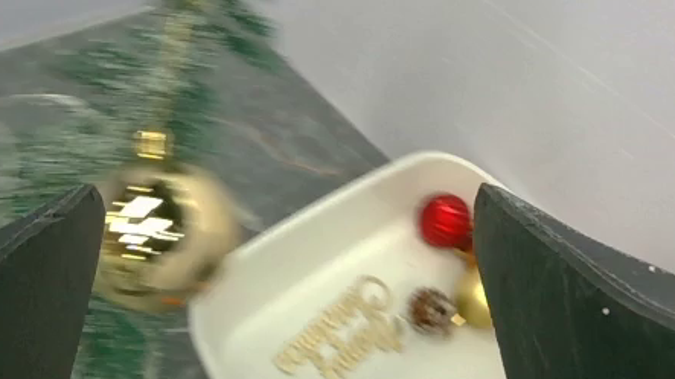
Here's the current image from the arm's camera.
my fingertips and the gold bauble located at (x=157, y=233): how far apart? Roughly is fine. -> That's about 9 cm.
